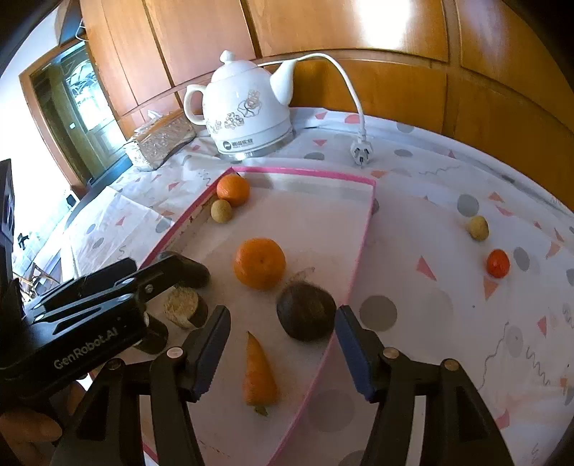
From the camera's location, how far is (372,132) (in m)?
0.313

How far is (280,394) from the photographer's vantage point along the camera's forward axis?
12.5 centimetres

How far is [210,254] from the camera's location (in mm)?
217

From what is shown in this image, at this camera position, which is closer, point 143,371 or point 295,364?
point 143,371

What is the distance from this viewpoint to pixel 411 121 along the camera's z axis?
0.946 feet

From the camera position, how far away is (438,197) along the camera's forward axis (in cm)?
20.6

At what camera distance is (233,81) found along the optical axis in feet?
0.845

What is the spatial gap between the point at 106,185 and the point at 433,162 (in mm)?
867

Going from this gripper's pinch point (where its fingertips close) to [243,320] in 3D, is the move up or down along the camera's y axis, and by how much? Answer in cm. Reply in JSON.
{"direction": "down", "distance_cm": 1.9}

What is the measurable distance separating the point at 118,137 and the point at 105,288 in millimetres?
4219

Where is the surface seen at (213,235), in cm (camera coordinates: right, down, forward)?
(-7.5, -1.6, 23.4)

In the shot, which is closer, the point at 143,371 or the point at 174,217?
the point at 143,371

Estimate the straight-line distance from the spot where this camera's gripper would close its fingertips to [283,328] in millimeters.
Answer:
24

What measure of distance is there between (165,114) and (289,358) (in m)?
0.605

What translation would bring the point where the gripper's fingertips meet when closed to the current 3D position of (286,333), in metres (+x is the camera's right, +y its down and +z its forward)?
(0.002, 0.025, 0.024)

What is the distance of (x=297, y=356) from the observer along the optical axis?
0.141m

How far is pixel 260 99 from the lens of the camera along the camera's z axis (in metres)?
0.275

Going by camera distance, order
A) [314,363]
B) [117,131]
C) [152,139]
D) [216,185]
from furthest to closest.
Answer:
[117,131]
[152,139]
[216,185]
[314,363]

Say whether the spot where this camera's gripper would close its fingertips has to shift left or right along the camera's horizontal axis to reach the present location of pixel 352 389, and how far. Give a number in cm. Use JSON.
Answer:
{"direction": "right", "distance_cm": 4.6}

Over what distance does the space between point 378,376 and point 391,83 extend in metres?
0.405

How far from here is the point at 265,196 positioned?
10.13 inches

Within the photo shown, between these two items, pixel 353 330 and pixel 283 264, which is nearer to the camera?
pixel 353 330

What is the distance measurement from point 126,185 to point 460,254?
0.647 m

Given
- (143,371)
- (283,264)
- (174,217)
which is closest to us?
(143,371)

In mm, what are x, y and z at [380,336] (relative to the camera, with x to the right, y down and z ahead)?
(71, 62, 139)

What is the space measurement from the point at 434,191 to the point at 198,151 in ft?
1.461

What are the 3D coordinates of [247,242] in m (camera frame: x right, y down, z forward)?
(-0.026, -0.005, 0.168)
